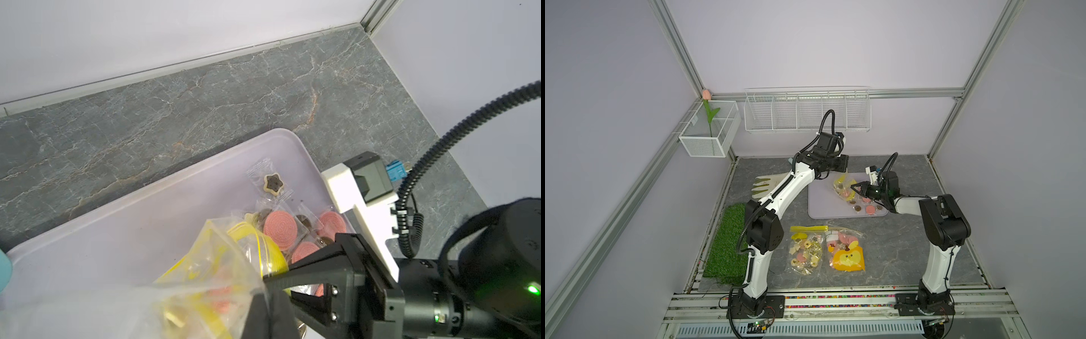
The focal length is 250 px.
relative depth the spot at pixel (313, 172) wrt the spot at pixel (106, 1): 12.1 cm
real distance the spot at pixel (499, 15) to the spot at pixel (403, 193): 45.8 cm
the spot at pixel (313, 172) ↔ the spot at pixel (322, 272) distance: 21.6 cm
proximity winner the spot at pixel (322, 272) vs the spot at pixel (140, 223): The spot at pixel (322, 272)
farther from camera (the spot at pixel (25, 62) vs the spot at pixel (403, 193)): The spot at pixel (25, 62)
line length the spot at pixel (140, 223) to the spot at pixel (25, 62): 21.7 cm
the spot at pixel (499, 15) observed depth: 43.8 cm
